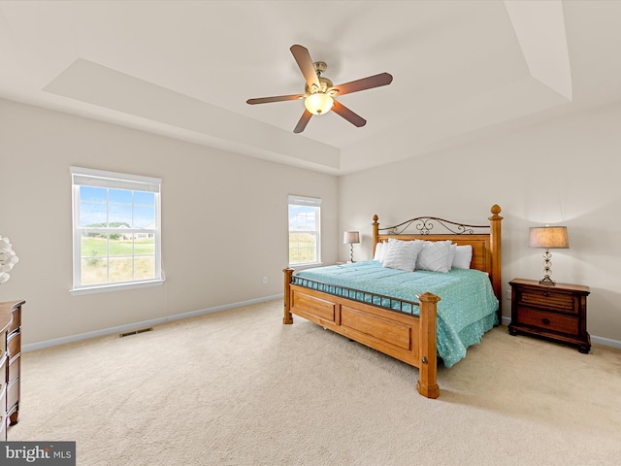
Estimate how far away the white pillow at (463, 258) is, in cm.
363.1
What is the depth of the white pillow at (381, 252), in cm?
439.1
